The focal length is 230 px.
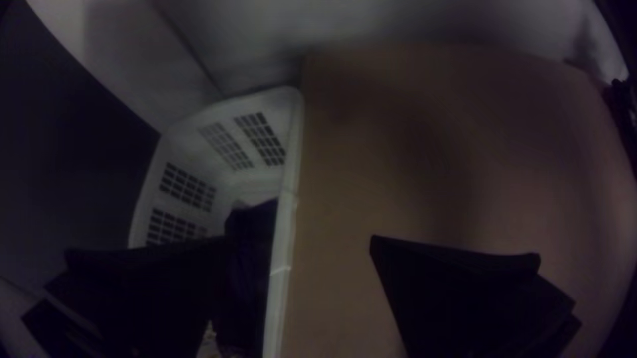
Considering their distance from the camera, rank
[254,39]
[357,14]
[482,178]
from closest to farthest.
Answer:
[482,178] < [357,14] < [254,39]

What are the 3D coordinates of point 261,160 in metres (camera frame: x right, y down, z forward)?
(-0.112, -0.063, 0.627)

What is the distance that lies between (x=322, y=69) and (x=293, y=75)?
290 mm

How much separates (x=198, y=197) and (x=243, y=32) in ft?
1.645

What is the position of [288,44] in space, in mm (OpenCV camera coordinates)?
(-39, -404, 575)

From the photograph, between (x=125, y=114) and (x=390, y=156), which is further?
(x=125, y=114)

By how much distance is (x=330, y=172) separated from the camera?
12.79 inches

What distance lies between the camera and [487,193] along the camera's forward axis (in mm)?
232

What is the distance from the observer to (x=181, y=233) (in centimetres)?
54.8

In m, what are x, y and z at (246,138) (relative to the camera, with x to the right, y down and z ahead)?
(-0.141, -0.114, 0.560)

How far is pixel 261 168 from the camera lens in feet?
2.133

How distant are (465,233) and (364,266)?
136mm

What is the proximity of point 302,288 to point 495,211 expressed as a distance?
275mm

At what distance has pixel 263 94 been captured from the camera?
436mm

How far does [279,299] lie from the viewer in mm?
260

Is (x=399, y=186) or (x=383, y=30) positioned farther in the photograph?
(x=383, y=30)

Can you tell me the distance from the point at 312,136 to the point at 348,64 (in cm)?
19.0

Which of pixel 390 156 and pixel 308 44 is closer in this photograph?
pixel 390 156

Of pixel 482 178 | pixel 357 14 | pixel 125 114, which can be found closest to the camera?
pixel 482 178

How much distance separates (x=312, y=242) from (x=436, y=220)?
163 millimetres

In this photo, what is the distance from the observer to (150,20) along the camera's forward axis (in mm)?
466

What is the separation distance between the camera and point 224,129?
0.538 metres

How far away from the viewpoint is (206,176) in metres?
0.648
